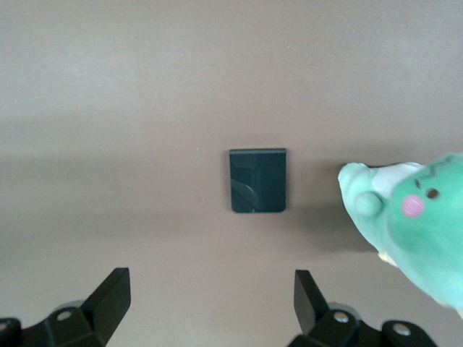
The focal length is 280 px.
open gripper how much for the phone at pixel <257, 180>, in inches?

2.9

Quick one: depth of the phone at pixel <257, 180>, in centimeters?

36.1

